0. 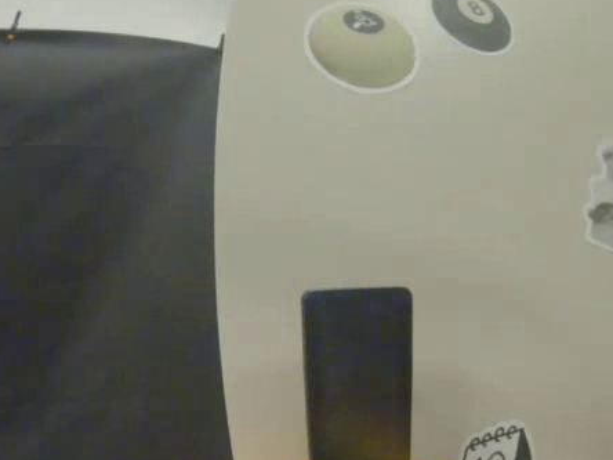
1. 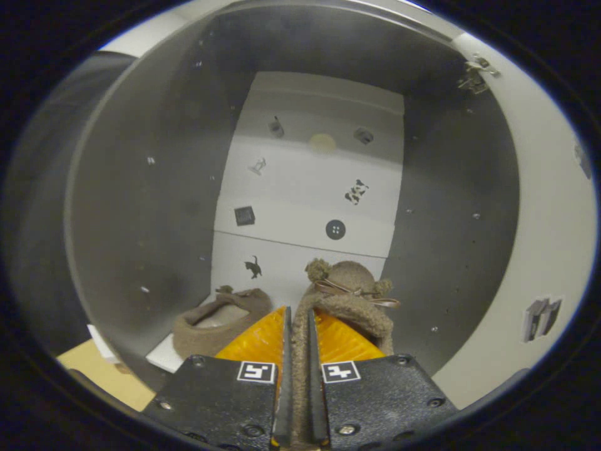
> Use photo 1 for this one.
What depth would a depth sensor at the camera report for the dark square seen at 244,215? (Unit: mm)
Looking through the camera, the dark square seen at 244,215 is about 361 millimeters away.
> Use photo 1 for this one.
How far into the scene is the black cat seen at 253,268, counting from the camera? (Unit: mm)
The black cat seen at 253,268 appears at a camera distance of 368 millimeters.
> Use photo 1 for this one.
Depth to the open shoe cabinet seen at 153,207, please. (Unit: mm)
The open shoe cabinet seen at 153,207 is at a depth of 183 millimeters.
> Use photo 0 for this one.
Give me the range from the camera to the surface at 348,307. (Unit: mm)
As far as I can tell, the surface at 348,307 is 122 millimeters from the camera.
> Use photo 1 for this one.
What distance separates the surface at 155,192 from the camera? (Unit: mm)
The surface at 155,192 is at a depth of 183 millimeters.
